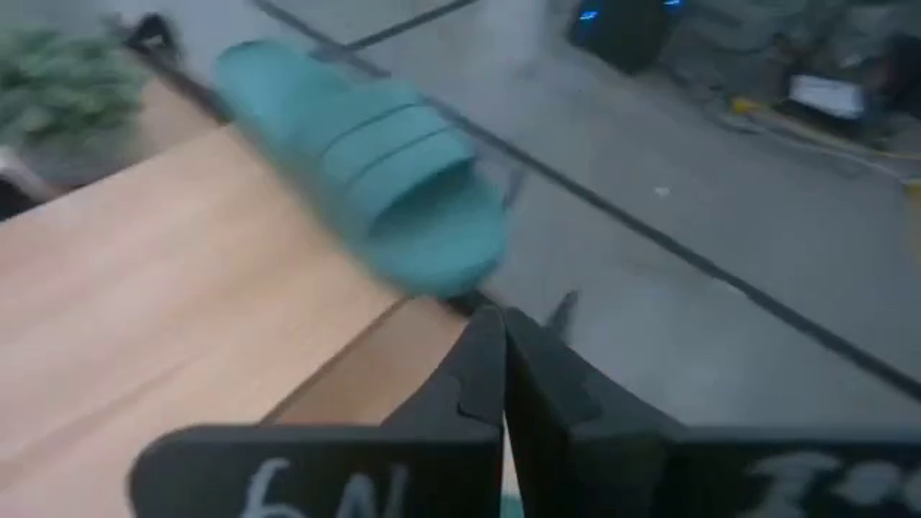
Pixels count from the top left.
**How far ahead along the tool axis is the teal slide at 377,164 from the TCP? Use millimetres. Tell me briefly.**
The approach depth from the fingertips to the teal slide at 377,164 is about 171 mm.

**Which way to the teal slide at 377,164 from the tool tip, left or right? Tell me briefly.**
For alignment with the teal slide at 377,164, the direction of travel is left.

